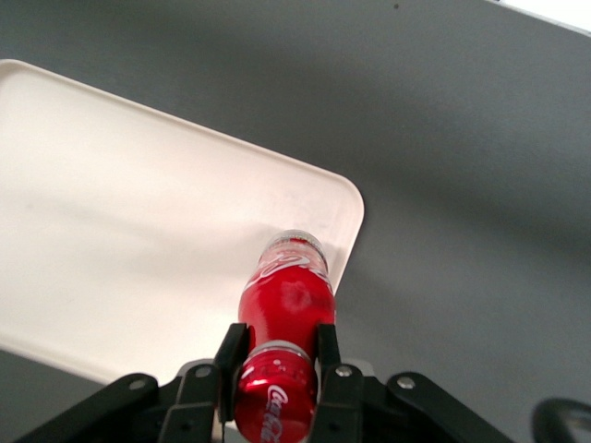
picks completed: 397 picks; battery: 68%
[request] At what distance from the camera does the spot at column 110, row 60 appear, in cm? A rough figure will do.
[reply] Roughly 33 centimeters from the viewpoint.
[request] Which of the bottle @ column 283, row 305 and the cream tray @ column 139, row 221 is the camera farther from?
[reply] Farther: the cream tray
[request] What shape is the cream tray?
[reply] Rectangular
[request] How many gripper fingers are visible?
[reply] Two fingers
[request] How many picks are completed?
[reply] 397 picks
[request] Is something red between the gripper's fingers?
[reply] Yes, there is
